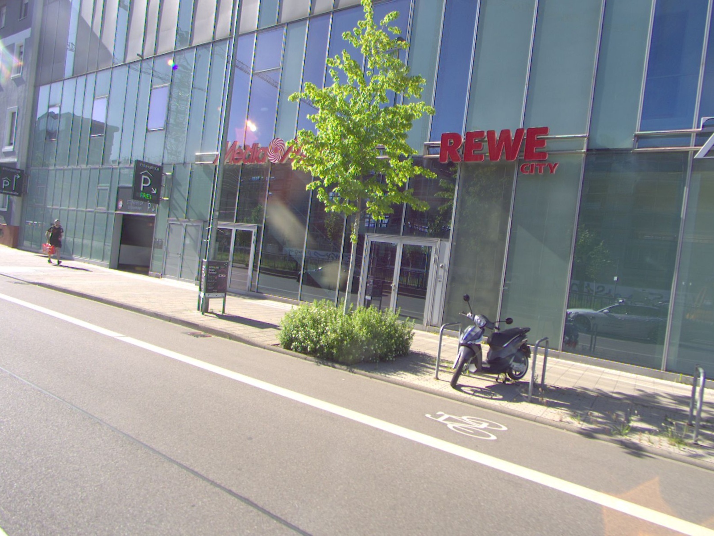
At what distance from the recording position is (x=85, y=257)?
2256 centimetres

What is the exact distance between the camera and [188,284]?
1766cm

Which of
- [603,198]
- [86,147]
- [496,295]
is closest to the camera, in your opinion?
[603,198]

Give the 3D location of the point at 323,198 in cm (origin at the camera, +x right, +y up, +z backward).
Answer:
(-65, 132, -885)

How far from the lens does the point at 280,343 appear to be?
28.0 ft

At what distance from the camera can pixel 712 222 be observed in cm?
916

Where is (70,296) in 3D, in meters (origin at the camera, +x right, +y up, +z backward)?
(-7.78, -0.77, -12.52)

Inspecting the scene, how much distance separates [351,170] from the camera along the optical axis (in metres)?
8.33

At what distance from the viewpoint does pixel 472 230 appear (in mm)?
11277

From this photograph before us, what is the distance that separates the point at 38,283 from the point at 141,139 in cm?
854

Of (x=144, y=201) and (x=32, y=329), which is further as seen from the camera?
(x=144, y=201)

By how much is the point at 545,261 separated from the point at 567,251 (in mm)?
544

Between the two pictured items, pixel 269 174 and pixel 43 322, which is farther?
pixel 269 174

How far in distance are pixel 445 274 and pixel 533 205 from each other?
2.75m

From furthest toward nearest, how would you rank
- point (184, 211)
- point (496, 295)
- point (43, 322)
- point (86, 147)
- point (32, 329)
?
point (86, 147) → point (184, 211) → point (496, 295) → point (43, 322) → point (32, 329)

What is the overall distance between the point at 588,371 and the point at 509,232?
357cm

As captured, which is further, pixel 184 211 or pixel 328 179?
pixel 184 211

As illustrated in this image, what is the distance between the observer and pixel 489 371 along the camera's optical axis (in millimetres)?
6775

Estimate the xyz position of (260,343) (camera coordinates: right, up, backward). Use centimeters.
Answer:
(-185, -140, -863)

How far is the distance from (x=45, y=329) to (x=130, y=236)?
26.6m

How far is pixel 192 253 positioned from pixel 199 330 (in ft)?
29.2

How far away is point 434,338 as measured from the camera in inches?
422

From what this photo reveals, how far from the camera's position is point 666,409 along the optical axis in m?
6.45
